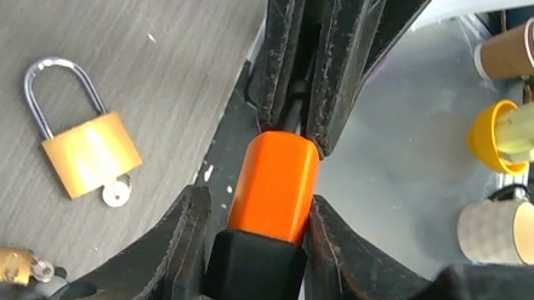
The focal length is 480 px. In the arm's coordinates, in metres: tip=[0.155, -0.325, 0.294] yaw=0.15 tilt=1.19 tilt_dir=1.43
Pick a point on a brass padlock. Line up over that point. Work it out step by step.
Brass padlock: at (94, 153)
Where the gripper would land: (52, 226)
Error right in the image ≈ 0.022 m
Error up in the image ≈ 0.056 m
Image right, in the arm's axes = (cos(yaw), sin(yaw)) = (cos(0.15), sin(0.15)) = (0.989, 0.149)
Image up, in the arm's axes = (-sin(yaw), cos(yaw)) = (-0.149, 0.989)
Move = error right × image right + error up × image up = 0.022 × (0.989, 0.149) + 0.056 × (-0.149, 0.989) = (0.013, 0.059) m
New position = tip + move = (0.155, -0.325) + (0.013, 0.059) = (0.168, -0.266) m
Length of the move = √(0.013² + 0.059²) = 0.060 m
Lined up already (within 0.02 m)? 0.060 ≥ 0.02, so no
